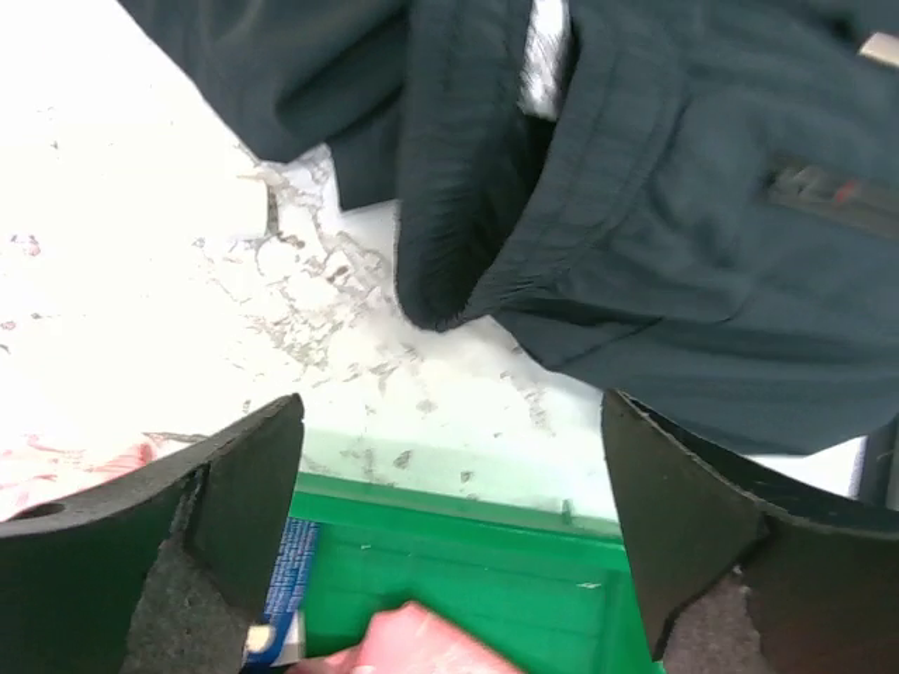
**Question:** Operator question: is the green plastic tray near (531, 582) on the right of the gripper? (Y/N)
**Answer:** Y

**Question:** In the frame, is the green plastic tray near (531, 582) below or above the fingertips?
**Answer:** below

